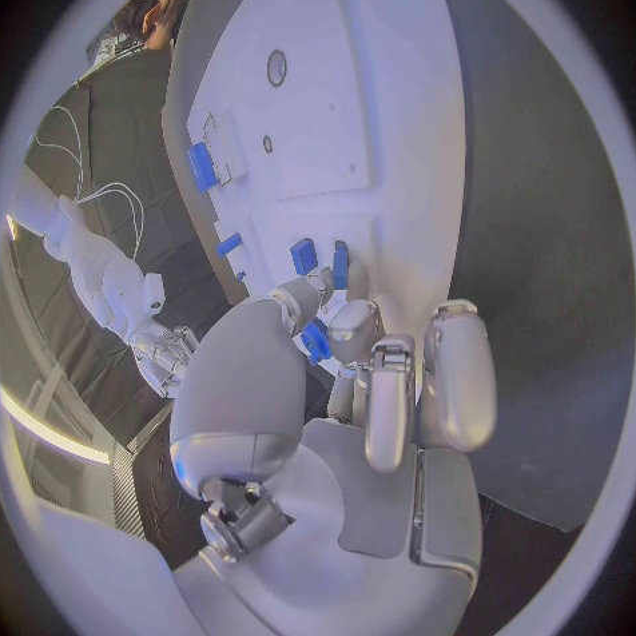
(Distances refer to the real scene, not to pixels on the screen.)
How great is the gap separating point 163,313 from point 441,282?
1261 mm

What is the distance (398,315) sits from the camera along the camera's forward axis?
13.3 centimetres

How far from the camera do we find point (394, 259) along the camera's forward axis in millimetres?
110

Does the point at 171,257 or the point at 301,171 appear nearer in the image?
the point at 301,171

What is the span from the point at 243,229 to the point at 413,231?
0.700 feet

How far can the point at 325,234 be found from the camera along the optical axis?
0.13 meters

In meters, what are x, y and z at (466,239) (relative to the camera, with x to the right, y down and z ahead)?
(0.079, -0.033, 0.074)

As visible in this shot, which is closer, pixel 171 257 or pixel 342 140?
pixel 342 140

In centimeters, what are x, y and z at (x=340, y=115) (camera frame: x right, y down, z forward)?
(1.2, -8.8, 7.6)

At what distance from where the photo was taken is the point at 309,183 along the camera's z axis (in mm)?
117

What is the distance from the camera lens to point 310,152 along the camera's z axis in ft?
0.33

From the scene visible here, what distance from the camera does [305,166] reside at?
11.1 cm

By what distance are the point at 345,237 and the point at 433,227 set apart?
0.06 meters

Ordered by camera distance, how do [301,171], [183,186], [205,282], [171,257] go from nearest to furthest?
[301,171] → [183,186] → [171,257] → [205,282]

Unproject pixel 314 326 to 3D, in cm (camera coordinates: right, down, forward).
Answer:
(-0.4, 0.8, 22.4)

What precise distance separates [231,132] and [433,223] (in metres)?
0.20

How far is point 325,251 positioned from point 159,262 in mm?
1120

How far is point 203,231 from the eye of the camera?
482 millimetres

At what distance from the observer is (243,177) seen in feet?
0.59

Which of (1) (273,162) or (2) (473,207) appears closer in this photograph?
(2) (473,207)

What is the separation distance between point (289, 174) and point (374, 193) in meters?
0.07

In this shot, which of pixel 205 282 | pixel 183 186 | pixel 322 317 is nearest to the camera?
pixel 322 317

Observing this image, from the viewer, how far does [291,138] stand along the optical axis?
104 mm
